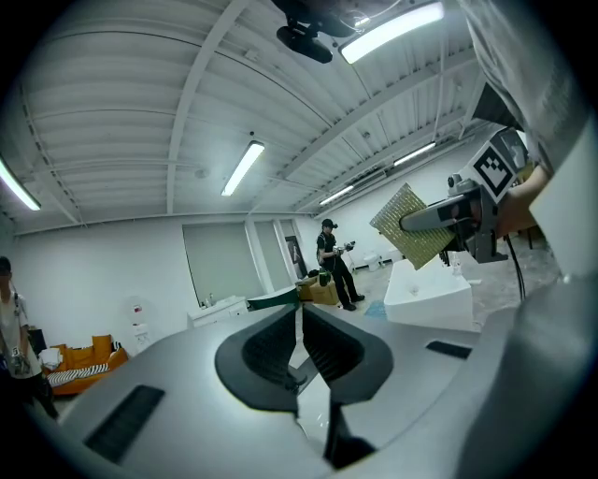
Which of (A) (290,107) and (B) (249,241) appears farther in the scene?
(B) (249,241)

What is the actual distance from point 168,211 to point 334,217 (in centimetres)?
476.6

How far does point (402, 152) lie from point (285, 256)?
434.1cm

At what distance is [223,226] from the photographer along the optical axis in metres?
3.192

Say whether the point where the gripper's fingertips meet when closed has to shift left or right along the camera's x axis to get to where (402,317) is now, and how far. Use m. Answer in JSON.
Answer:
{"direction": "right", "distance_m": 0.880}

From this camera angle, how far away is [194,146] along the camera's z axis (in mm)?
1350

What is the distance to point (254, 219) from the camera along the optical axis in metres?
3.761

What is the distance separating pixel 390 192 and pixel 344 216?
67.48 inches

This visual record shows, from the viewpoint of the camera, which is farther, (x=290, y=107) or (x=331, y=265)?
(x=331, y=265)

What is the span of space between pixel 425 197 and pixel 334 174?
288.5 centimetres

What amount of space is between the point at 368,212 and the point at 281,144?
3559 mm

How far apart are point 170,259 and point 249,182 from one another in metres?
2.132

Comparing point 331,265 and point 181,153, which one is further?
point 331,265

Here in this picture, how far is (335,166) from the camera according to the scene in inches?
118.72

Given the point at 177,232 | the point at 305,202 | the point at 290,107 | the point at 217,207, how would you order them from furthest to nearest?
the point at 305,202
the point at 217,207
the point at 177,232
the point at 290,107

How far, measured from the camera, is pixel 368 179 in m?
3.809

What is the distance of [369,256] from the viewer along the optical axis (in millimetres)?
4206

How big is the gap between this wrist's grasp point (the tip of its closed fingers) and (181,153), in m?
2.241

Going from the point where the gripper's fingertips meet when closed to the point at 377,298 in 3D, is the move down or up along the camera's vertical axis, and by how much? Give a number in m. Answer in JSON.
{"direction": "down", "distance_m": 1.117}

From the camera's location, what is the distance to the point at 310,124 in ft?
5.581

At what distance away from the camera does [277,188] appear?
292.2 centimetres

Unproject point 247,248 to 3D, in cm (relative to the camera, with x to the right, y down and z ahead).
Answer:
(-131.9, 29.3, 349.4)

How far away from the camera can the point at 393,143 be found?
255.5cm

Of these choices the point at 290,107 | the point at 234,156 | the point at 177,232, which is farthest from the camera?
the point at 177,232

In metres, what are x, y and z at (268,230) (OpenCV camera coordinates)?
(-0.884, -0.187, 4.102)

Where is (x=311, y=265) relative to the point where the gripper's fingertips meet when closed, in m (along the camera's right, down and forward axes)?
(0.425, 0.894, 4.553)

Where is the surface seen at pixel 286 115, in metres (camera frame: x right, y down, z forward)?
(-0.153, -1.521, 1.448)
